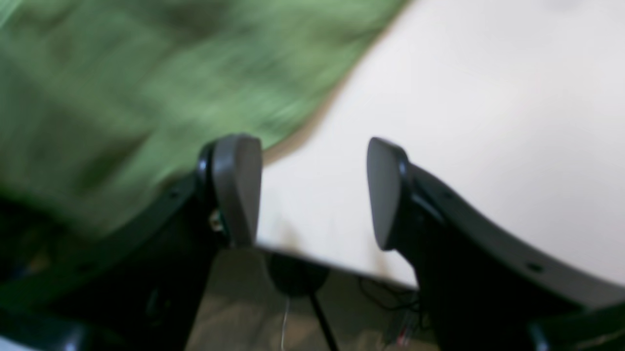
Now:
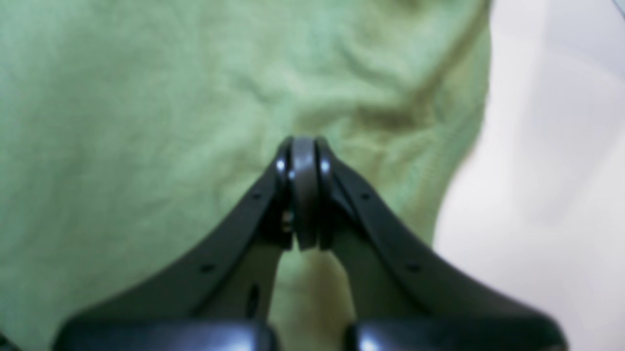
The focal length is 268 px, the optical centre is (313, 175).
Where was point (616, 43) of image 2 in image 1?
out of view
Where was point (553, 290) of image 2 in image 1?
[559, 95]
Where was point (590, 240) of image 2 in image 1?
[603, 44]
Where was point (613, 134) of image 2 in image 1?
out of view
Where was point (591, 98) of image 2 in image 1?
out of view
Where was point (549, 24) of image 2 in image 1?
out of view
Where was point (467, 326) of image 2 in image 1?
on the gripper
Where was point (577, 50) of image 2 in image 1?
out of view
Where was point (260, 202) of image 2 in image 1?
on the gripper
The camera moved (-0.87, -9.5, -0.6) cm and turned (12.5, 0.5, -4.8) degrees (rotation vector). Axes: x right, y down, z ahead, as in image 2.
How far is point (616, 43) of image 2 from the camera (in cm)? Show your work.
Same point in image 1: out of view, so can't triangulate
Depth ≈ 26.2 cm
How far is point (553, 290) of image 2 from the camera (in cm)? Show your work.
Same point in image 1: (559, 95)
Lens distortion: small
With the camera's turn undone = (559, 95) rotated by (-12.5, -0.5, 4.8) degrees = (550, 176)
Disparity in y = 176 − 290 = -114 px
Pixels from centre = 176 − 175 = 1 px
Depth = (focal length × move down − pixels from centre × move ahead) ÷ disparity = (268 × (-9.5) − 1 × (-0.6)) ÷ (-114) = (-2546 − (-0.6)) ÷ (-114) = -2545.4 ÷ (-114) = 22.3 cm
